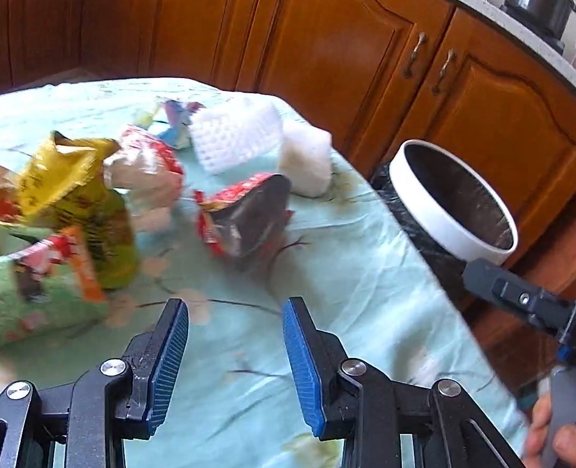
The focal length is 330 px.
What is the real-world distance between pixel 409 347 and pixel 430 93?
0.61 metres

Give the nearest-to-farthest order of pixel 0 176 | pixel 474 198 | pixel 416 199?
pixel 0 176
pixel 416 199
pixel 474 198

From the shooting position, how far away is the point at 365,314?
232 mm

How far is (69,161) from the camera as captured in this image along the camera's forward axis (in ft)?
0.46

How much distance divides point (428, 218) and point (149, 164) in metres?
0.27

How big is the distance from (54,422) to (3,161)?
0.26 metres

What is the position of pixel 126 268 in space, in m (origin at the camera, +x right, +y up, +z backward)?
(-0.099, -0.022, -0.184)

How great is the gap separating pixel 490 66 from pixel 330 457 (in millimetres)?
726

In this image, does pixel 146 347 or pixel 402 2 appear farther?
pixel 402 2

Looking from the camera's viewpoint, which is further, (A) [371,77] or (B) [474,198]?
(A) [371,77]

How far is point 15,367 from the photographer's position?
119mm

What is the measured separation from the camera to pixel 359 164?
816mm

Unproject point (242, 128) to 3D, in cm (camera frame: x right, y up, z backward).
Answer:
(-3.6, 8.6, -25.7)

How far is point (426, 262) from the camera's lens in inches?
12.71

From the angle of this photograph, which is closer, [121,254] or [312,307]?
[121,254]

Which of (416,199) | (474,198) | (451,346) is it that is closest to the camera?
(451,346)

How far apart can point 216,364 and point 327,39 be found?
745mm

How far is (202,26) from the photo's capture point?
0.81 meters

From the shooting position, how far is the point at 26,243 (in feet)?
0.48

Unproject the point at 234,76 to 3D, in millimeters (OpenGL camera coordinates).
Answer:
(-142, 450, -855)

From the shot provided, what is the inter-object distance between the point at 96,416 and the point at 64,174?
134mm

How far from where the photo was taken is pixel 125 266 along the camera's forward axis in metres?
0.18

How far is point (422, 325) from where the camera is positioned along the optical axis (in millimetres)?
239
